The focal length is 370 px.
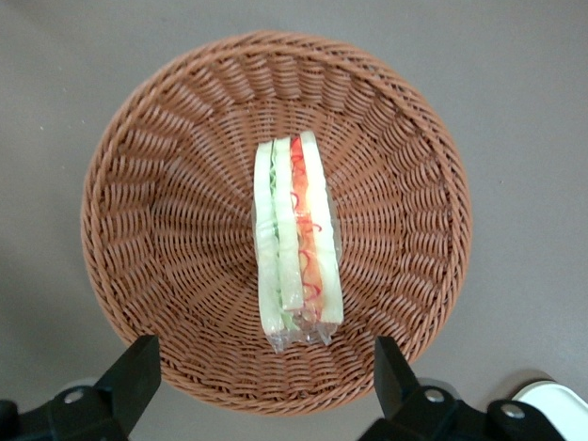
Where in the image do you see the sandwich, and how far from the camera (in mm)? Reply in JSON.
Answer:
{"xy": [296, 240], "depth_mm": 225}

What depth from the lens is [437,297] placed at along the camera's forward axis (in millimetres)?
281

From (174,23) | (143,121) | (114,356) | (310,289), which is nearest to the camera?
(310,289)

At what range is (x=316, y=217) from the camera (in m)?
0.234

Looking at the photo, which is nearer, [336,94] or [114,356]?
[336,94]

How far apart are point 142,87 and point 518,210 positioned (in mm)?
329

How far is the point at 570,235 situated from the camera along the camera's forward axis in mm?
331

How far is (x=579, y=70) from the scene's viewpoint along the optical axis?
0.311 metres

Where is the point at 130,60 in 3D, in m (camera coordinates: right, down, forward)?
(-0.137, -0.134, 0.307)

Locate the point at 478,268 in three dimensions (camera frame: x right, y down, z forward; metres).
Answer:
(0.171, 0.045, 0.335)

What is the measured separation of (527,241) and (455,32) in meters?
0.196

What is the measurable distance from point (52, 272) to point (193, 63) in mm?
231

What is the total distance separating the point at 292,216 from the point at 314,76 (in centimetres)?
11.2

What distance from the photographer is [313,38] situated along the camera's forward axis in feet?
0.829

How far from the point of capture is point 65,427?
0.297ft

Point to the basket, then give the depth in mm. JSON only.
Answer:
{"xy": [162, 164], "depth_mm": 304}

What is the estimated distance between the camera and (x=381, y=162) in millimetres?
307

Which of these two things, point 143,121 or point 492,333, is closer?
point 143,121

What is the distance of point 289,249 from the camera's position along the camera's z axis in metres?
0.221
